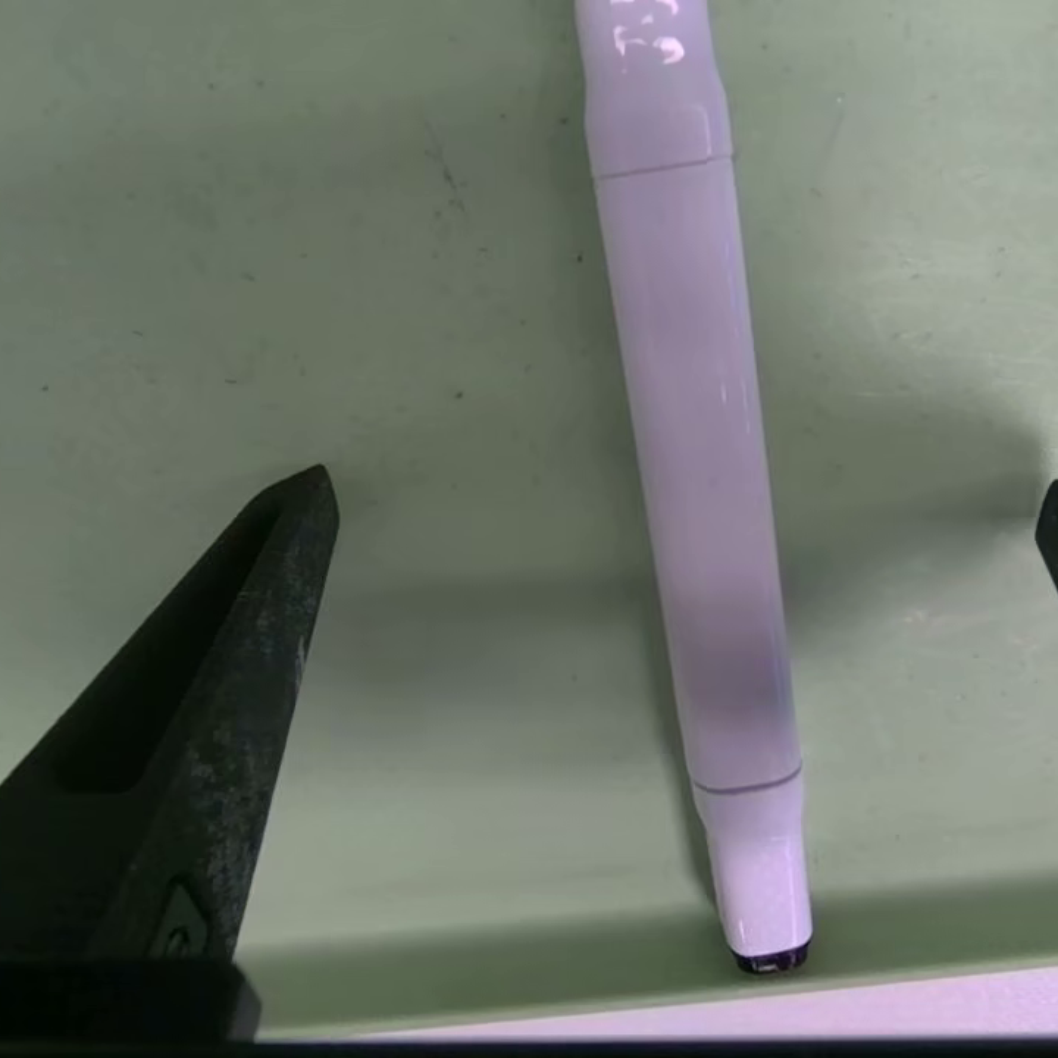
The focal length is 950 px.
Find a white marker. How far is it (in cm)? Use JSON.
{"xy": [654, 90], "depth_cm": 9.8}
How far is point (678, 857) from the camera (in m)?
0.152
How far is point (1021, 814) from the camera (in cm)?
15.2
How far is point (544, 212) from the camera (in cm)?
11.6
